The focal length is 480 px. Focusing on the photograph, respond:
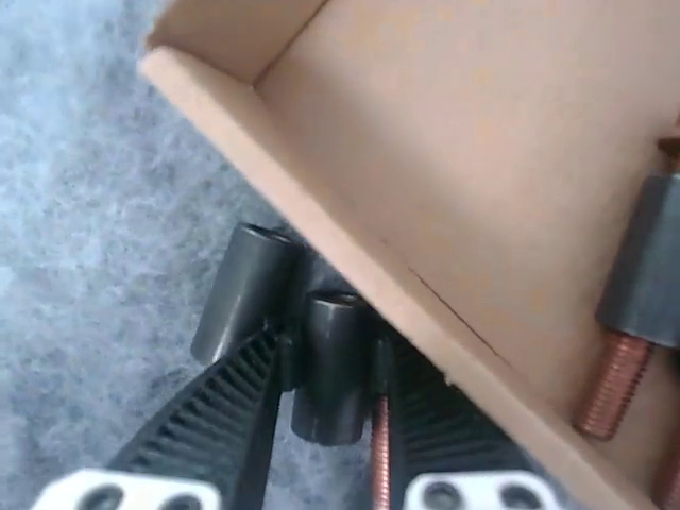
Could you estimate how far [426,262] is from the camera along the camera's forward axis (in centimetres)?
11.4

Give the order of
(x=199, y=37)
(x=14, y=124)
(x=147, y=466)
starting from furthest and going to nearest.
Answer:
(x=14, y=124) > (x=199, y=37) > (x=147, y=466)

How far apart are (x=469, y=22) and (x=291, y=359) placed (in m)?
0.087

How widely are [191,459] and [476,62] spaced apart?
0.328 ft

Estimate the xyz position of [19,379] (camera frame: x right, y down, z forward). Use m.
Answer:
(-0.089, 0.033, 0.129)

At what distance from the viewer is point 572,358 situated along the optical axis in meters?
0.111

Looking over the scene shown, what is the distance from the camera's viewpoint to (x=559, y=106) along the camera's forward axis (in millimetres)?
108

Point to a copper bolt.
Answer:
(379,452)

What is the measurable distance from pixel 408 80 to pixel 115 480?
98 millimetres

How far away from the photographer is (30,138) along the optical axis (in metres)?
0.124

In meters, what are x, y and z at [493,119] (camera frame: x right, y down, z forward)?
(0.033, -0.031, 0.110)

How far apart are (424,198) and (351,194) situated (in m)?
0.017

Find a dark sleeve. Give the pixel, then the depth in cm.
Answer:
[332, 372], 11.3 cm

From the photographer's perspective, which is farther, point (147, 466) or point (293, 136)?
point (293, 136)

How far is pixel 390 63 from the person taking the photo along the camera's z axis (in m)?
0.111

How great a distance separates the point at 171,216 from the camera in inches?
4.77

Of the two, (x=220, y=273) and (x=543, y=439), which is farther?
(x=220, y=273)

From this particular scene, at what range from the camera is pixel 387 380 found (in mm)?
107

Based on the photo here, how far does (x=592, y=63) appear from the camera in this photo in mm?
107
